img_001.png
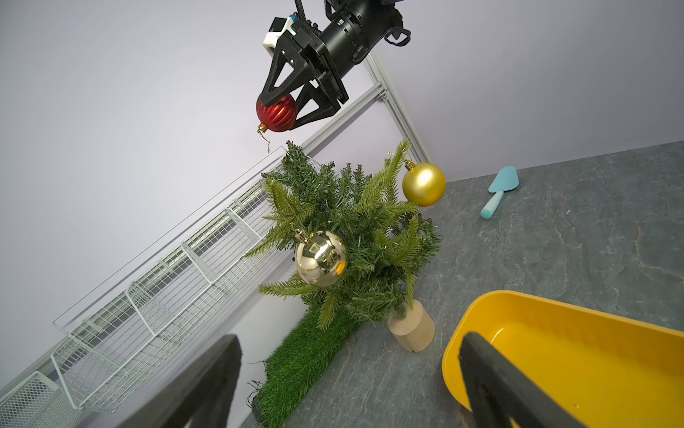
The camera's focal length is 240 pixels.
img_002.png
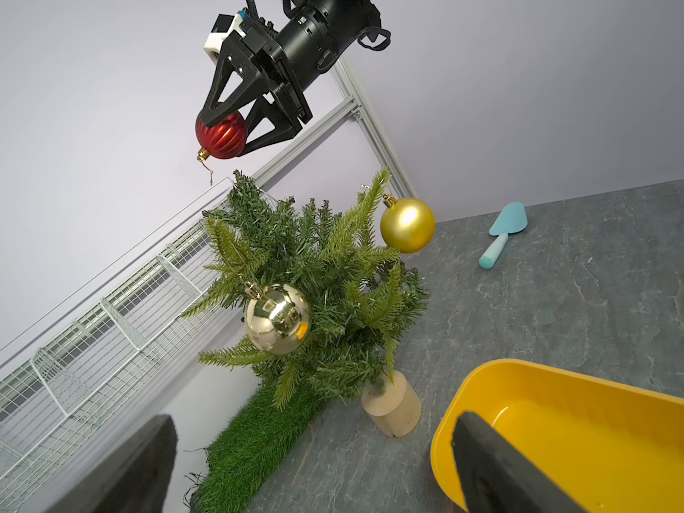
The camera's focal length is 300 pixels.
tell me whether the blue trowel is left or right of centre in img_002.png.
Right.
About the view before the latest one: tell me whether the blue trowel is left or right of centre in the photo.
Right.
